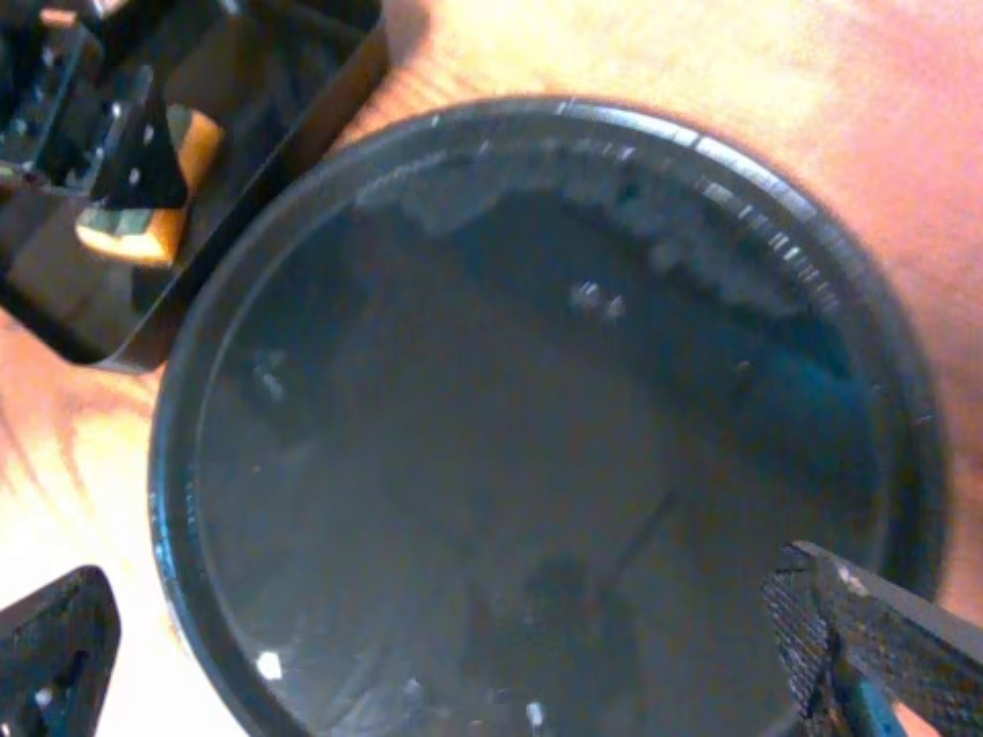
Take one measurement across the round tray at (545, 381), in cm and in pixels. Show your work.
True size ≈ 37.0 cm
Opposite edges: (158, 417), (936, 417)
Size in the image = 936 - 158 = 778 px
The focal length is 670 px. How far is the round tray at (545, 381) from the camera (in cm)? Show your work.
Depth = focal length * true size / size in the image = 670 * 37.0 / 778 = 31.9 cm
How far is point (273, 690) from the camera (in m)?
0.31
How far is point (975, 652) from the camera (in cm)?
6.3
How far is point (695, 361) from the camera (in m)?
0.32
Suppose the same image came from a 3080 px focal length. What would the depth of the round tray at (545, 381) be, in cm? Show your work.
Depth = focal length * true size / size in the image = 3080 * 37.0 / 778 = 146.5 cm
